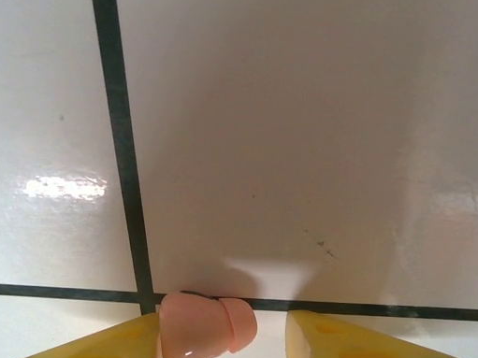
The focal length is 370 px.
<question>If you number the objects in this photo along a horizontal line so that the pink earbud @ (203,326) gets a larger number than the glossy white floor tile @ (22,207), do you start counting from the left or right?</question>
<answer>left</answer>
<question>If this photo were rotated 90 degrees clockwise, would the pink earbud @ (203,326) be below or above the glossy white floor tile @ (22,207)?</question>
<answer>below</answer>
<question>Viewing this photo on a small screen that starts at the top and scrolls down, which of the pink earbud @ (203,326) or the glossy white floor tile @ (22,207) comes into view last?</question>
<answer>the pink earbud</answer>
